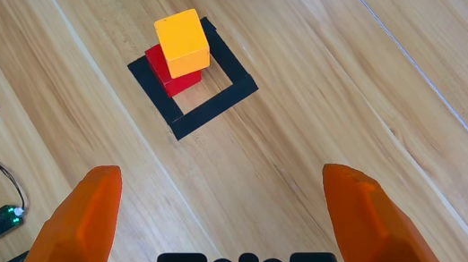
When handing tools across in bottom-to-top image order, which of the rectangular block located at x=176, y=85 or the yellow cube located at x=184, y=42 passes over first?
the rectangular block
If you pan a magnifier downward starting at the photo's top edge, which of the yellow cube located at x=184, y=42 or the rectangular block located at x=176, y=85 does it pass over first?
the yellow cube
